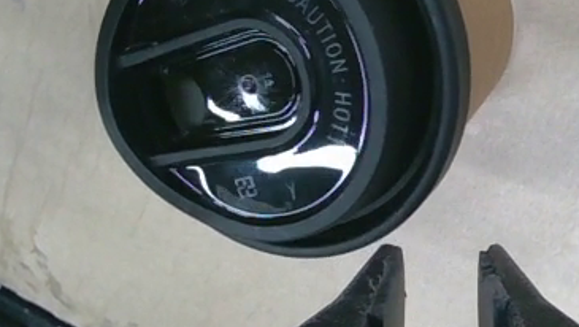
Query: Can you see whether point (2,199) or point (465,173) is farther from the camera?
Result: point (2,199)
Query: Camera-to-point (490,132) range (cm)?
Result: 23.7 cm
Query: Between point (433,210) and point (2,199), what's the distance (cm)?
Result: 25.6 cm
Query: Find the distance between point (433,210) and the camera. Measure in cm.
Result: 26.0 cm
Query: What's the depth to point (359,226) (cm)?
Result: 15.6 cm
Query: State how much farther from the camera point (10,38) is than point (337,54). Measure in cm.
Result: 22.7 cm
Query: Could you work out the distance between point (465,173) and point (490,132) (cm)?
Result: 1.9 cm
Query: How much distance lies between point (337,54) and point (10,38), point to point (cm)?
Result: 26.8 cm
